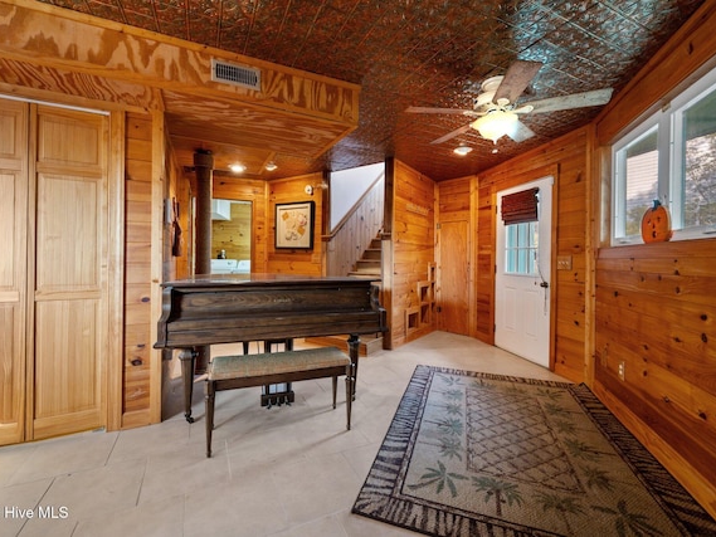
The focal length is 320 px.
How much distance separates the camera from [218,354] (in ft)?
12.3

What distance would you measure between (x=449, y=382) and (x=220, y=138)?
3.05 m

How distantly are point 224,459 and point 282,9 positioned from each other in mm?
2472

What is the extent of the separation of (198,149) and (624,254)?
3801 mm

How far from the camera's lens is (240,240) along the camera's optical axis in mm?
7925

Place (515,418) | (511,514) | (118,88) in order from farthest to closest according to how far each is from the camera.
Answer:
(515,418)
(118,88)
(511,514)

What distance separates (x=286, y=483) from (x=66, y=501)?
100 cm

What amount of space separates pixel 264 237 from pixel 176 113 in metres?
3.24

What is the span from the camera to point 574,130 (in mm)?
3141

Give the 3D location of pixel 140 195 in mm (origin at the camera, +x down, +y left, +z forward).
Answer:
(-494, 1476, 2140)

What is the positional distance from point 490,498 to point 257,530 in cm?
108

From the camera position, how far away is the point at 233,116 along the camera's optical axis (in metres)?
2.29

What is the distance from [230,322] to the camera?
1.89 meters

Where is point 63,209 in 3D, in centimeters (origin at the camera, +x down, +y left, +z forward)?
(-37, 185, 198)

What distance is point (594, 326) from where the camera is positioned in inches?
114

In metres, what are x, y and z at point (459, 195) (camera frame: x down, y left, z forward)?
(-1.14, -1.60, 4.97)

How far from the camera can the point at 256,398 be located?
262 centimetres

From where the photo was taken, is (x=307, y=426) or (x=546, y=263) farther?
(x=546, y=263)

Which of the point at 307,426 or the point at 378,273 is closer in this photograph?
the point at 307,426

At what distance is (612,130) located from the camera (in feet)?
8.54

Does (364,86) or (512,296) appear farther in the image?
(512,296)

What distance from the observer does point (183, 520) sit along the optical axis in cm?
137

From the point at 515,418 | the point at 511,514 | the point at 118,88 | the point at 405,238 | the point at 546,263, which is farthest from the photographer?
the point at 405,238
